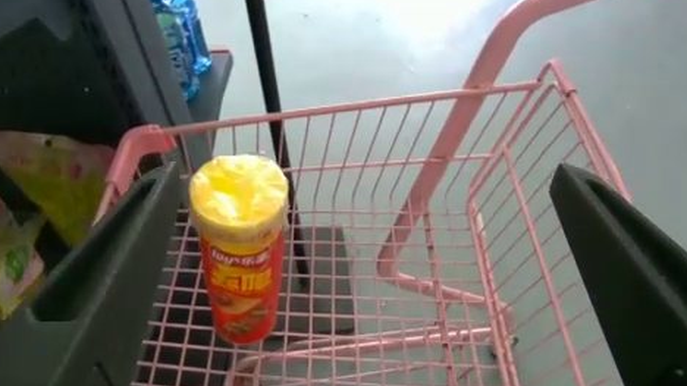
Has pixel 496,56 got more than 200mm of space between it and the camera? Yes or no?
Yes.
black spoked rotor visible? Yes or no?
No.
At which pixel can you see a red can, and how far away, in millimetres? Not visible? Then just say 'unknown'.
241,247, 342mm
